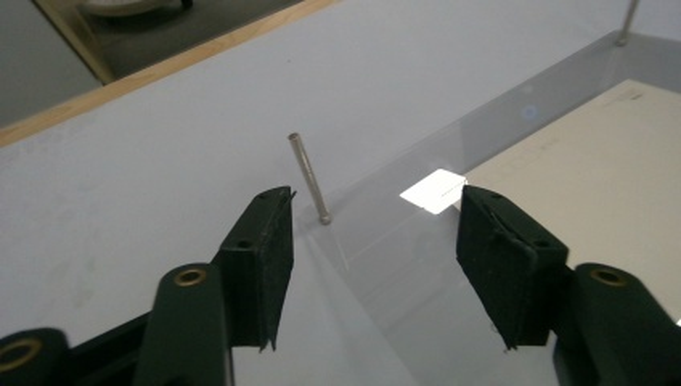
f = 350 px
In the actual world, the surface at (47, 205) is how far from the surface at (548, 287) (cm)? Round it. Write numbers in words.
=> thirty-two centimetres
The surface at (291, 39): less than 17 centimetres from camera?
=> no
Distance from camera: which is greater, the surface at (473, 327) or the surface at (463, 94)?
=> the surface at (463, 94)
